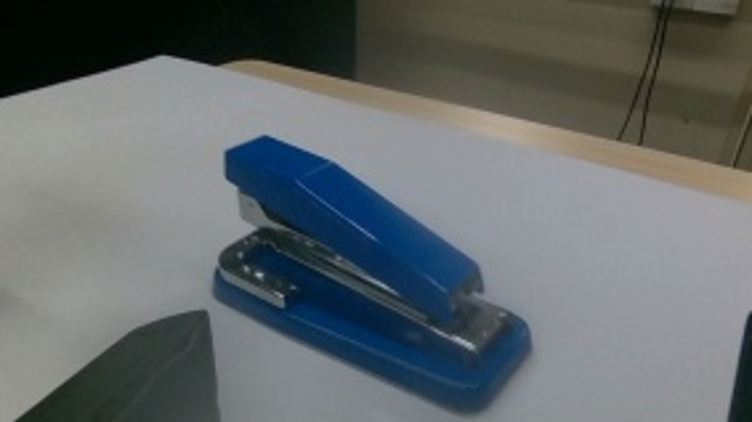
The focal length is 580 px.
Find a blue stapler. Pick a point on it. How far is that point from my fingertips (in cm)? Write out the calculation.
Where the fingertips would meet: pixel (464, 329), depth ≈ 11.2 cm
Blue stapler: pixel (344, 274), depth ≈ 22.1 cm
Forward = object depth - fingertip depth = 22.1 - 11.2 = 10.9 cm
Right of the fingertips ≈ -3.7 cm
Down from the fingertips ≈ -1.5 cm
Total distance = √(forward² + right² + down²) = √(10.9² + (-3.7)² + (-1.5)²) = 11.6 cm
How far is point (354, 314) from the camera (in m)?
0.22
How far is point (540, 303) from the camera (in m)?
0.25
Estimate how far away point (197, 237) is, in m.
0.29
